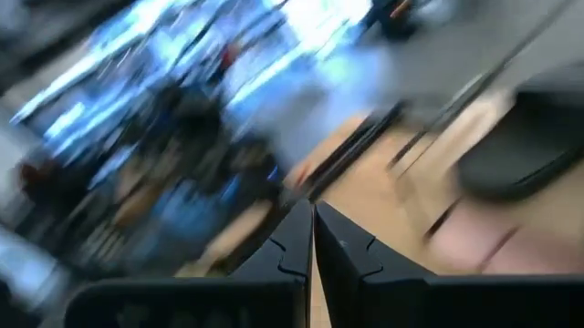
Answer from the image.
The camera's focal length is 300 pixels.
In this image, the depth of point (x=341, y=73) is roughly three hundred thirty-one centimetres.
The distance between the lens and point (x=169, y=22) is three hundred two centimetres.
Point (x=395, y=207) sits sixty centimetres from the camera.
